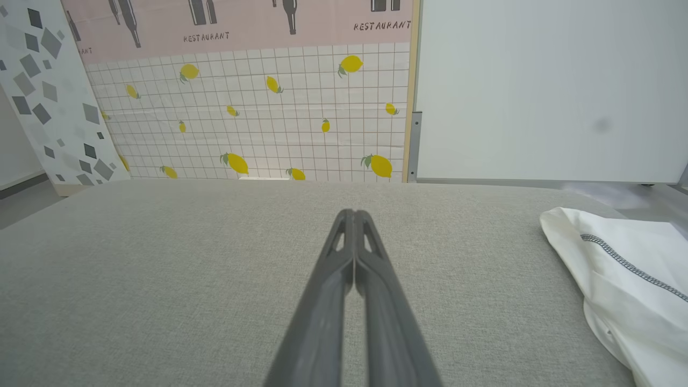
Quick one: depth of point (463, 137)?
About 1078 mm from the camera.
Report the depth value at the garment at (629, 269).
It's roughly 240 mm from the lens.
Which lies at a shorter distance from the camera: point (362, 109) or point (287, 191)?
That would be point (287, 191).
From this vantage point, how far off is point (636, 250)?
256 mm from the camera.
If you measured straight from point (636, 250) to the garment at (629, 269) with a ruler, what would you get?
I get 33 mm.
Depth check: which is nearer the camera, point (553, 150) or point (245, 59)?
Point (245, 59).
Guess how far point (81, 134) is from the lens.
That's 1144 mm.
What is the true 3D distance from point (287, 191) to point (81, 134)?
Just about 1309 mm.
